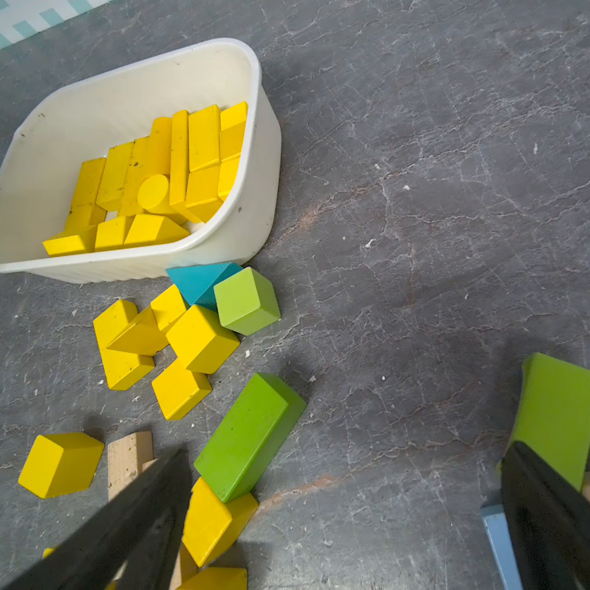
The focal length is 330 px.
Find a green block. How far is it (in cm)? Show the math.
Position in the image: (246, 298)
Edge pixels: (232, 275), (259, 329)
Size in pixels = sqrt((259 - 232)**2 + (329 - 275)**2) = 60 px
True size ~ 3.9 cm
Depth = focal length * true size / size in pixels = 330 * 3.9 / 60 = 21.4 cm
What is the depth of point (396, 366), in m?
0.205
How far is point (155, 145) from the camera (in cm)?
29.1
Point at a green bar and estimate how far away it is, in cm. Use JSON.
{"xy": [557, 412], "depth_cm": 15.0}
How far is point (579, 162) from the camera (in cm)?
21.2
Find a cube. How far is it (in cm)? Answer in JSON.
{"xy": [62, 461], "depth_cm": 22.0}
